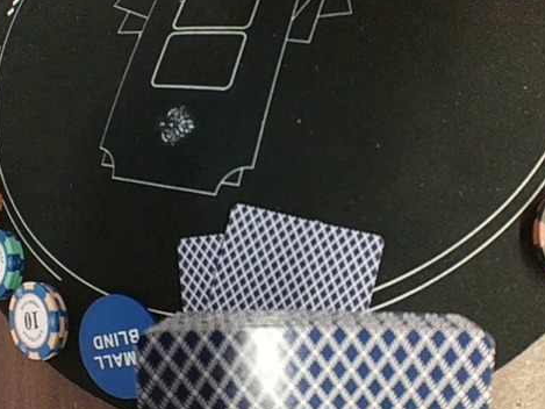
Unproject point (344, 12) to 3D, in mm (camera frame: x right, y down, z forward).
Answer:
(33, -93, 172)

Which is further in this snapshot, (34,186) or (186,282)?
(34,186)

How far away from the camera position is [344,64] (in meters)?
0.166

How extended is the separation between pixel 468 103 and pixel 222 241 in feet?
0.394

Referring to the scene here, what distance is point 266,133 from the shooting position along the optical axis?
168mm

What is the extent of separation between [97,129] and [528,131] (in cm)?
20.9

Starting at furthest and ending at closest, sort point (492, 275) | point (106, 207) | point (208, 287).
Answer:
point (106, 207) > point (208, 287) > point (492, 275)

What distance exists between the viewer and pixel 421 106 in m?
0.154

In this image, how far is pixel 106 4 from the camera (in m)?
0.215

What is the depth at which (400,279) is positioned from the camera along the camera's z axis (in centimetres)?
14.2

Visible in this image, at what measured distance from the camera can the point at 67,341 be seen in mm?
174

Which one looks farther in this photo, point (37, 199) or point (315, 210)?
point (37, 199)

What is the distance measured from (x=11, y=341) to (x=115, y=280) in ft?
0.308

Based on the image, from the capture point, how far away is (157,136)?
18.2 centimetres

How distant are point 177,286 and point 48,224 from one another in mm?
89

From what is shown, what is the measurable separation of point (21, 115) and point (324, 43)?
0.192m

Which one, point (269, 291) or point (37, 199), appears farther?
point (37, 199)

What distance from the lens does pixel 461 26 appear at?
6.16 inches

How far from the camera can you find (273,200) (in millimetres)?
161

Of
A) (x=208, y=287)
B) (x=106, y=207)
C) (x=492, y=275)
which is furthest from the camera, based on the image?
(x=106, y=207)

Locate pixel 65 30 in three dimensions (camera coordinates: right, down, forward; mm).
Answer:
(-140, -116, 221)

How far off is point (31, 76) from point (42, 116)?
0.131 feet

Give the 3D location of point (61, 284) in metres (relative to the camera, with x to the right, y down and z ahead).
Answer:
(-0.111, 0.040, 0.181)
